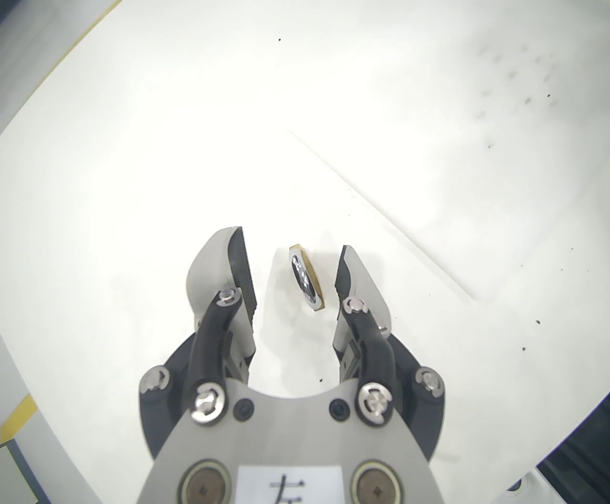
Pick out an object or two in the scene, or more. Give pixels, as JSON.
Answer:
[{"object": "lock", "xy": [307, 279]}]

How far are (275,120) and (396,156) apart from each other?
0.336 feet

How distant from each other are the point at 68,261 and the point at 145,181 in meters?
0.109

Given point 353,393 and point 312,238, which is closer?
point 353,393

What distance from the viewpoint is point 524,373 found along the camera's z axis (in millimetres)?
158

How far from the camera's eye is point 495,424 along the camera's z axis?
0.159 metres

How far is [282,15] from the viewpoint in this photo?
0.191 metres

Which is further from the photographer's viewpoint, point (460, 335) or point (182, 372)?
point (460, 335)

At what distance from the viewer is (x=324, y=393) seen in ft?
0.206

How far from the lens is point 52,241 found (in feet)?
0.682

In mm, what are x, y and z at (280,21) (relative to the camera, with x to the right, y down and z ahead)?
(-14, -205, 191)

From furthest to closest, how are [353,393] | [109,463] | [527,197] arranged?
[109,463]
[527,197]
[353,393]

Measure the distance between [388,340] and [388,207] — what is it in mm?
116

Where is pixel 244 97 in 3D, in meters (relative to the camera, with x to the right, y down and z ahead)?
(-0.044, -0.133, 0.191)

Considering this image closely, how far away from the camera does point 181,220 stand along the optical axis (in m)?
0.193

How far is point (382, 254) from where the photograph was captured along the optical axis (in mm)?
172

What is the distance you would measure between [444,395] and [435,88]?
212mm

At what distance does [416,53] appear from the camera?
0.572ft
